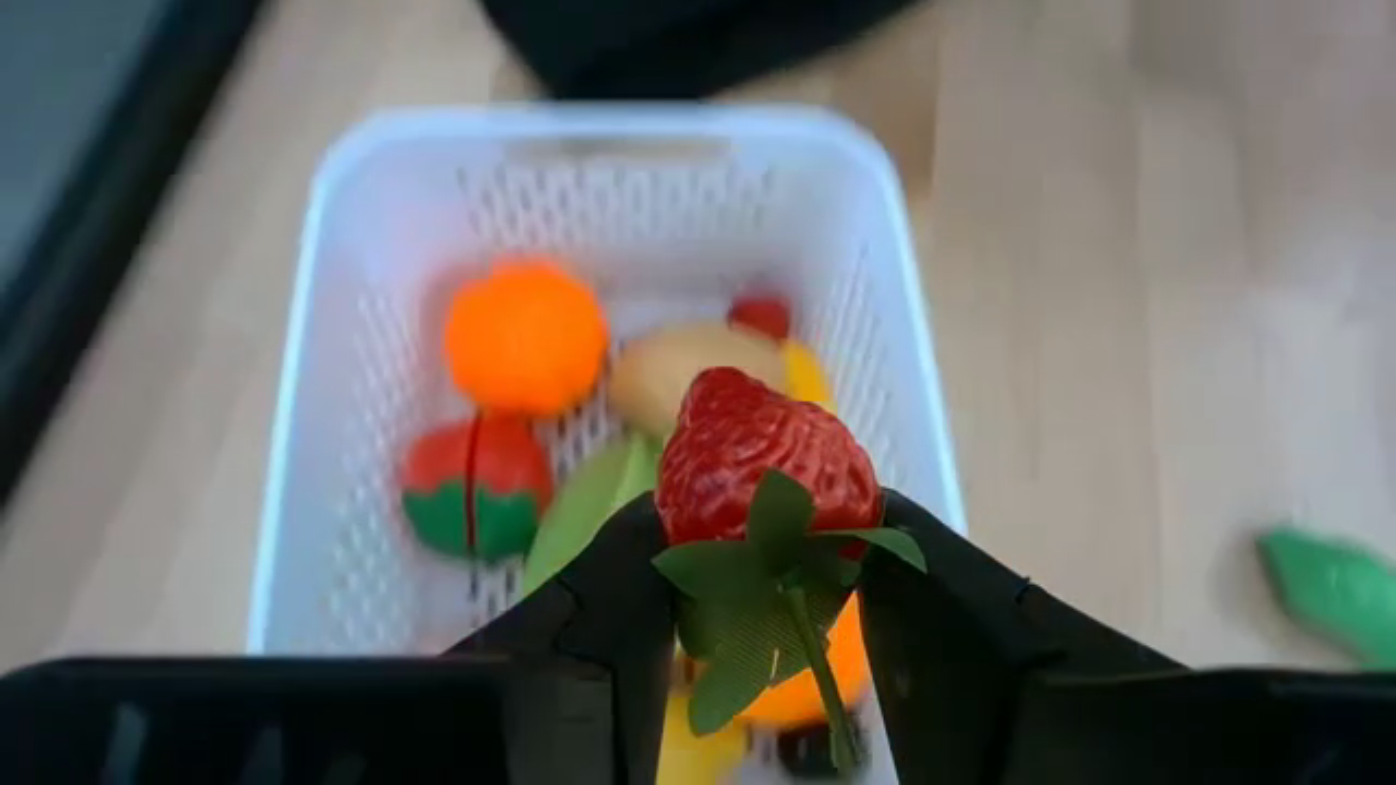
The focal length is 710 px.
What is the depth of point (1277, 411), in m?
0.275
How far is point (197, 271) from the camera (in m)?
0.251
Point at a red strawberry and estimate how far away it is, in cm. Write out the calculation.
Location: (749, 432)
Edge pixels: (662, 459), (853, 441)
Size in pixels = sqrt((853 - 662)^2 + (459 - 441)^2) = 192 px
Physical size ≈ 2.5 cm
Distance = focal length * physical size / size in pixels = 710 * 2.5 / 192 = 9.2 cm
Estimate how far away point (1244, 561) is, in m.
0.252
